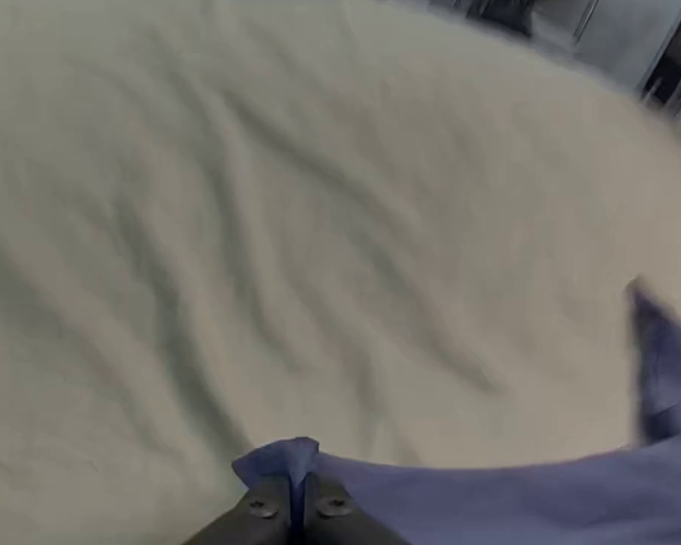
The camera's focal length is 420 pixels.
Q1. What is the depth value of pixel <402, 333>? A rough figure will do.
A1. 0.23m

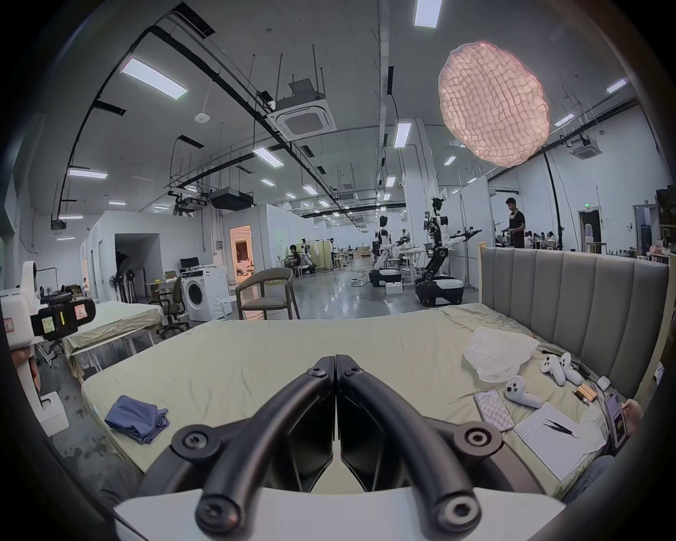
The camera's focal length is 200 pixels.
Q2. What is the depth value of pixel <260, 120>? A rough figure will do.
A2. 2.99m

